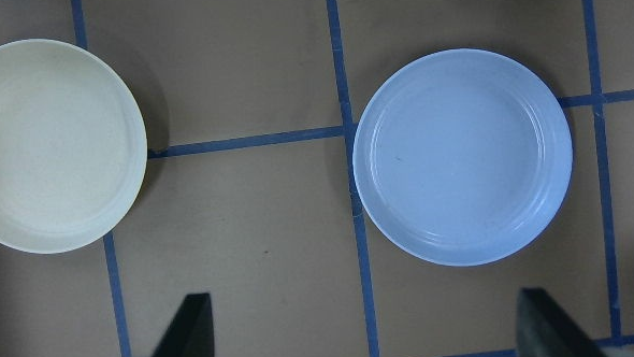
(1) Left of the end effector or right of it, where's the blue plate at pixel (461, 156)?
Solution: right
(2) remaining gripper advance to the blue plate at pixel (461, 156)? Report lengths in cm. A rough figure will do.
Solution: roughly 32 cm
